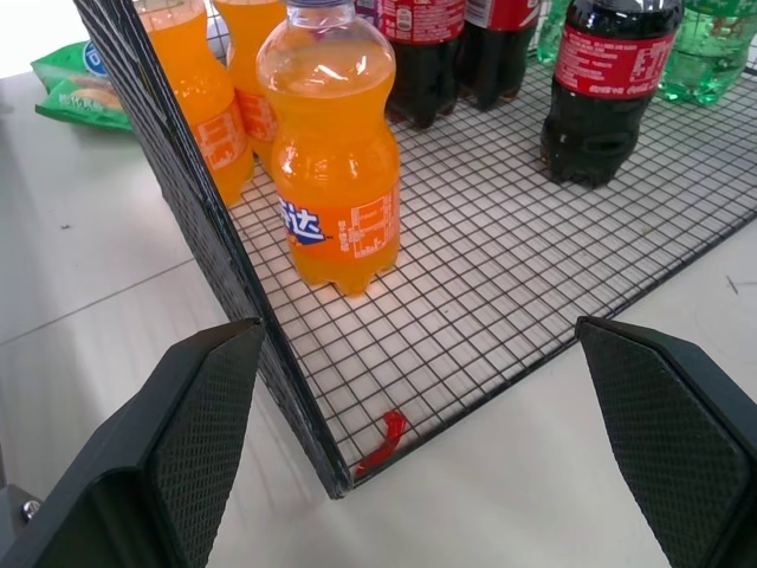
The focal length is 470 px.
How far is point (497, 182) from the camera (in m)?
0.32
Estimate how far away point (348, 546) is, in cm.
17.7
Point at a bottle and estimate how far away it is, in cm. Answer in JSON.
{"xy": [324, 64], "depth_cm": 17.8}
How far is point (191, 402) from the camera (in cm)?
6.9
